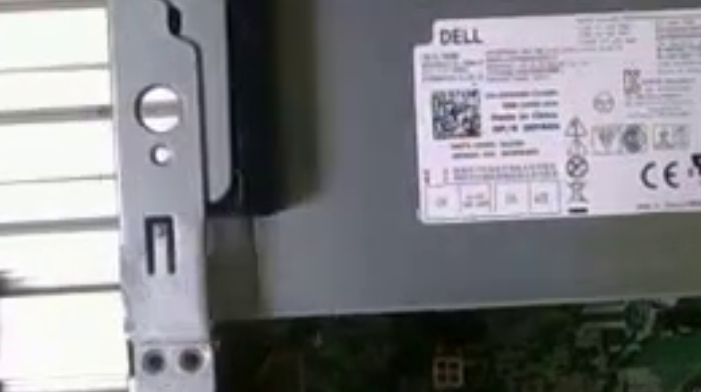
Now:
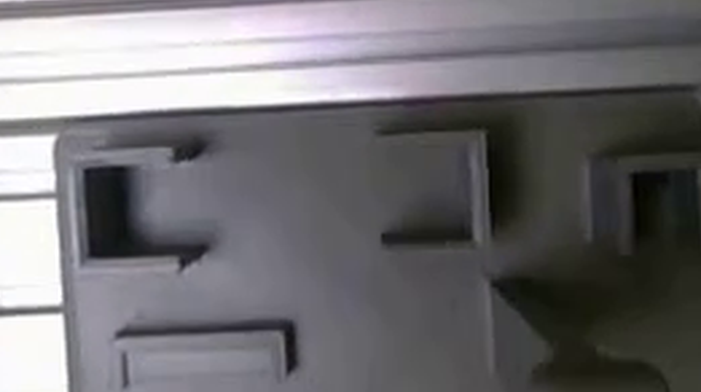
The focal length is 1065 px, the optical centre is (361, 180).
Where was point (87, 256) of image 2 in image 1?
out of view
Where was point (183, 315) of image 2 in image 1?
out of view
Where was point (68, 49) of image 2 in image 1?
out of view
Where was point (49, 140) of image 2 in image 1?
out of view
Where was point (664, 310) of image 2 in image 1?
out of view
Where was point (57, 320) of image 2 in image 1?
out of view
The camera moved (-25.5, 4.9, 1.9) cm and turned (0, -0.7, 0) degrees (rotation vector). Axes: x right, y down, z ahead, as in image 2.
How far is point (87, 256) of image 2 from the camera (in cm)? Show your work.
Match in image 1: out of view, so can't triangulate
Depth ≈ 31.7 cm
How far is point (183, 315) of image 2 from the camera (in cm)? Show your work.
Match in image 1: out of view, so can't triangulate
Depth ≈ 35.3 cm
